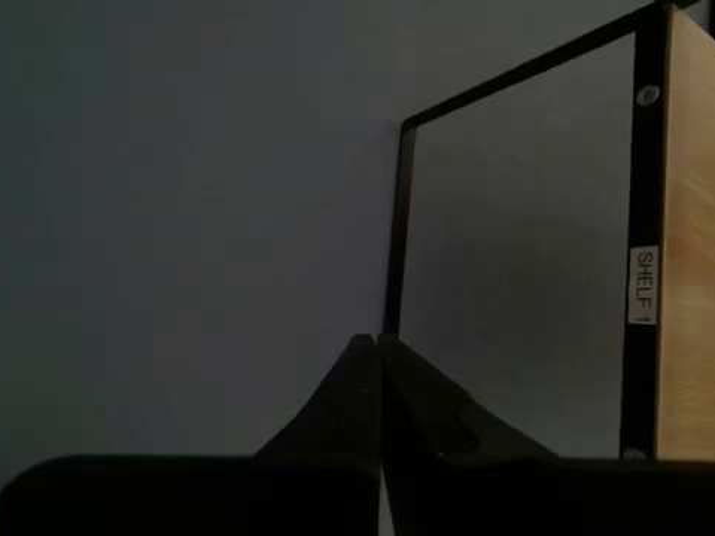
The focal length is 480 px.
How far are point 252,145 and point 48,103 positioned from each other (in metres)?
0.091

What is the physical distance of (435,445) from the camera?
0.061 meters

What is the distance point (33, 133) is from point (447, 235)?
0.231 m

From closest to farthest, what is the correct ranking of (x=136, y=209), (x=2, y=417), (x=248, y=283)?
(x=2, y=417) → (x=136, y=209) → (x=248, y=283)

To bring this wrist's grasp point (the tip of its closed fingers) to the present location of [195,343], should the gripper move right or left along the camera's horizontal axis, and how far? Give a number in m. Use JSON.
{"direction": "left", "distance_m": 0.078}

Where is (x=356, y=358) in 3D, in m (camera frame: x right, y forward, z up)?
(0.000, 0.090, -0.017)

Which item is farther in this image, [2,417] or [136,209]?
[136,209]

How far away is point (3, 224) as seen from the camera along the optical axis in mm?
182

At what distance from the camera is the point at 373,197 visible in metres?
0.283

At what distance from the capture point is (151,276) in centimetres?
21.2

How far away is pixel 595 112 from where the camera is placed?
0.414 meters

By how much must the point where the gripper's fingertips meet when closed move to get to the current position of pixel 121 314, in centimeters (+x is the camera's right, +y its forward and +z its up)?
(-10.6, 9.5, -0.2)

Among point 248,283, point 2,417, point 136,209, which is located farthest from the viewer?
point 248,283

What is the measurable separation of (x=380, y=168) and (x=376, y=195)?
0.017 meters

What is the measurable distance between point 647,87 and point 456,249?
152 mm

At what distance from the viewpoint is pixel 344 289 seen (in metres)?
0.269

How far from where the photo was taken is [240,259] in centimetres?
23.7

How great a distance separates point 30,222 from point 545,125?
1.135 feet

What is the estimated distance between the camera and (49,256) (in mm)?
190

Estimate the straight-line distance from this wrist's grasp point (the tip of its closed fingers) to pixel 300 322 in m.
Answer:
0.147

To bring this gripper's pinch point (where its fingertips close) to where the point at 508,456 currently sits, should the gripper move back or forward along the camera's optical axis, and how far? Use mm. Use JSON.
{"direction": "back", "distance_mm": 51}

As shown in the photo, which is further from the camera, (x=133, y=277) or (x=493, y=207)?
(x=493, y=207)

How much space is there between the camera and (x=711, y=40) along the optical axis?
7.80 inches

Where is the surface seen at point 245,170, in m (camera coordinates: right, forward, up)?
(-0.057, 0.240, 0.049)

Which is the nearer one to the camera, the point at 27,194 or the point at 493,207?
the point at 27,194

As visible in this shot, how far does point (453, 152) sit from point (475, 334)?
0.120 metres

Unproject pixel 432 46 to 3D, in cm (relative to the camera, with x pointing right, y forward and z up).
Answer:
(4.8, 31.7, 14.3)
